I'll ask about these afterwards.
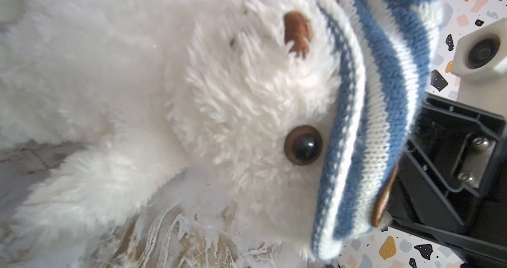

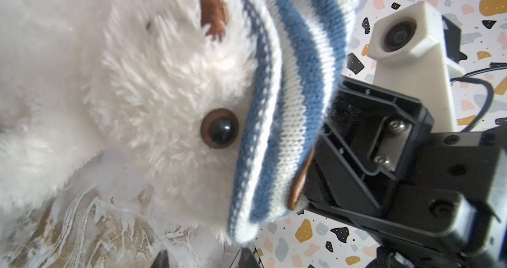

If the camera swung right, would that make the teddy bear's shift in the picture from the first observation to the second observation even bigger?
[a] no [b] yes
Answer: [b]
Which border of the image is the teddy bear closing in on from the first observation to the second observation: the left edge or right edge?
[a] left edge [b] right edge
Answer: [a]
